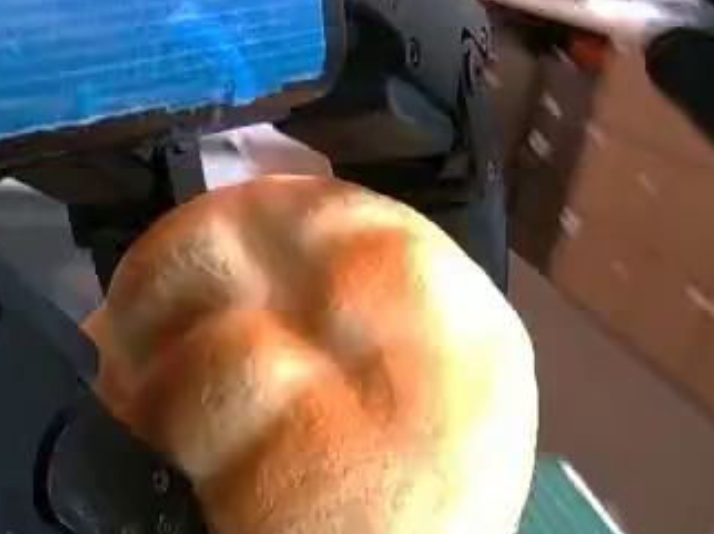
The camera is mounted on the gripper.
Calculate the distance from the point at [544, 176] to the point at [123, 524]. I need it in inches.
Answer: My estimate is 114.1in.
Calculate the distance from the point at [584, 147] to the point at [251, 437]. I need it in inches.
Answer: My estimate is 108.1in.
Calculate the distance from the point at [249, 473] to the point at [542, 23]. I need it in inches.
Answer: My estimate is 120.4in.
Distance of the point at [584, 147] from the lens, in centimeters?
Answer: Roughly 272.4cm.
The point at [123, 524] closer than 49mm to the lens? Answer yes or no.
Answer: no
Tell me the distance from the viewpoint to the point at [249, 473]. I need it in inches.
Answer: Around 4.1in.
